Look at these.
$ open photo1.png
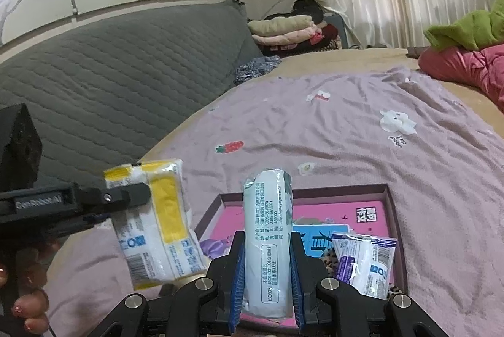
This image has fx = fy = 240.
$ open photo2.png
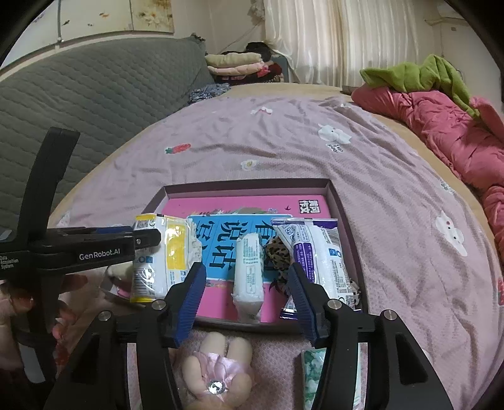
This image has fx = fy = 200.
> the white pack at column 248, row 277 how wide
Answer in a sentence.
Width-wise, the white pack at column 248, row 277 comes in at 2.4 cm.
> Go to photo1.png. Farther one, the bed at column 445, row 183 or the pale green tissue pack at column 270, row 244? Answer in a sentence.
Out of the bed at column 445, row 183 and the pale green tissue pack at column 270, row 244, the one further from the camera is the bed.
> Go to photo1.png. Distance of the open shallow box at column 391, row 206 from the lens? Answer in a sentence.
The open shallow box at column 391, row 206 appears at a camera distance of 30.5 cm.
